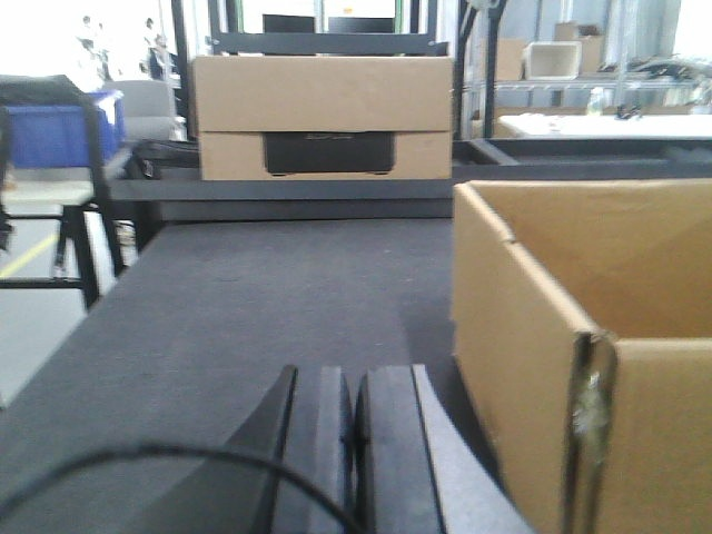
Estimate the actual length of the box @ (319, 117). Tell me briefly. Best guess, 458 millimetres.
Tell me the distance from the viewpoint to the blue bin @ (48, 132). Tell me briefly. Close to 1386 millimetres.
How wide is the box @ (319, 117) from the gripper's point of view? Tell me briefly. Looks like 213 millimetres.
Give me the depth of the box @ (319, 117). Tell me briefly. 990 millimetres.
